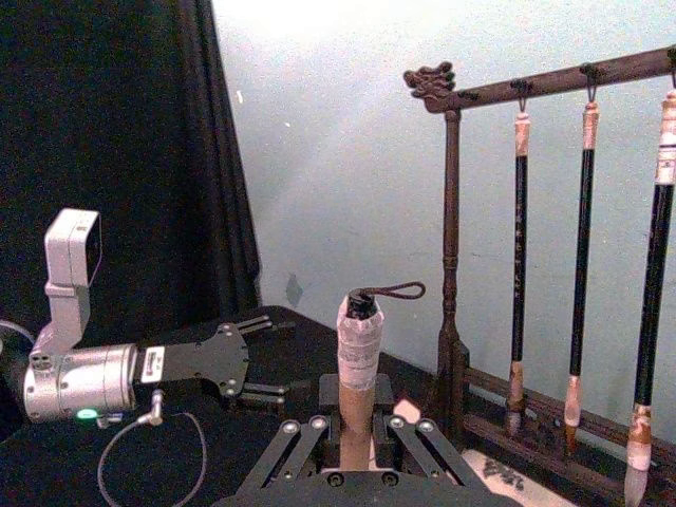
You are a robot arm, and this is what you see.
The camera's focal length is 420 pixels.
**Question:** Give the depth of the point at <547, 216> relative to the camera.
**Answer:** 41.2 cm.

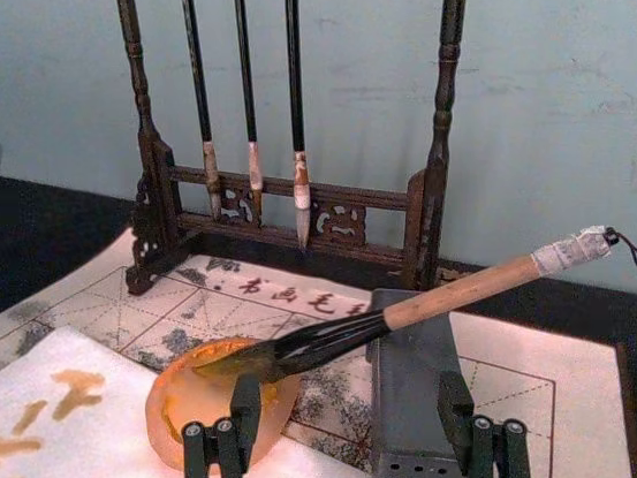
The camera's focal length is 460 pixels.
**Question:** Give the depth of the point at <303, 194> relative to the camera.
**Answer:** 34.4 cm.

